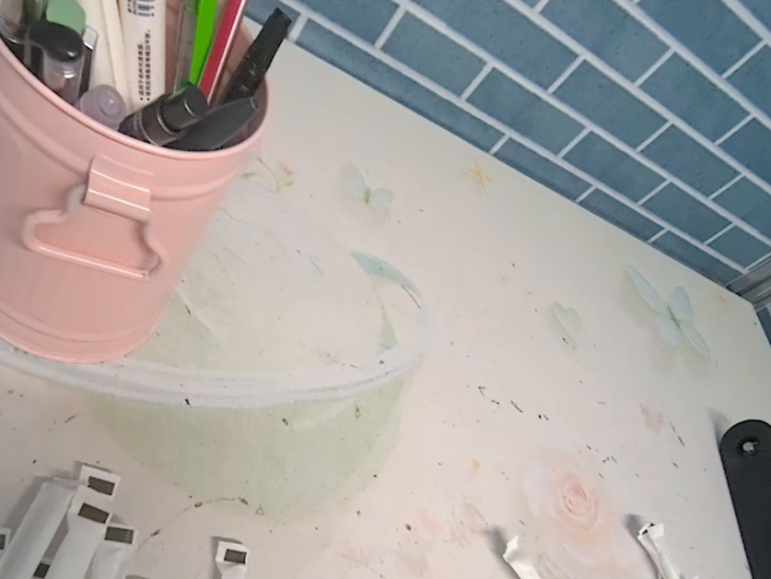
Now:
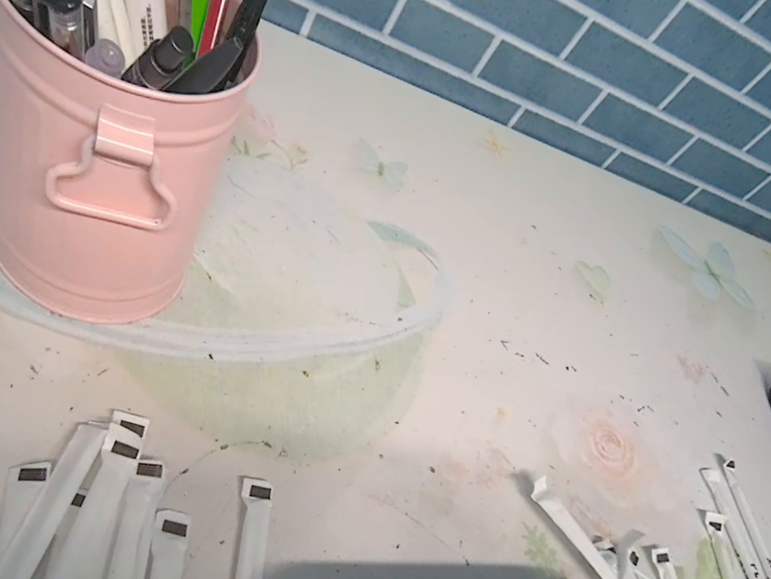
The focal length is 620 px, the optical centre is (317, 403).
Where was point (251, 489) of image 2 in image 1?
[225, 552]
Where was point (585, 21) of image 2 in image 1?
[576, 58]
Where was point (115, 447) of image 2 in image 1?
[83, 510]
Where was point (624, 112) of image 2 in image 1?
[603, 151]
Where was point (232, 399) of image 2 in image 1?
[208, 451]
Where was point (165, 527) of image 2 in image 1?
out of view
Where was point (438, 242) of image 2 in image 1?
[422, 279]
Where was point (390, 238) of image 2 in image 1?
[374, 272]
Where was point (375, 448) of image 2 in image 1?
[352, 504]
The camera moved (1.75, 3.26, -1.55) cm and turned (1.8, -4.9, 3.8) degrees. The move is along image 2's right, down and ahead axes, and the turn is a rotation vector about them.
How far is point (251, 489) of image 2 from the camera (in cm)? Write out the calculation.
Match in image 1: (225, 552)
Lens distortion: small, but non-square pixels can throw off triangulation
Depth ≈ 27.6 cm
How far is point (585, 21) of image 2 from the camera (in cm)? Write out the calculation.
Match in image 1: (576, 58)
Lens distortion: small, but non-square pixels can throw off triangulation
Depth ≈ 52.1 cm
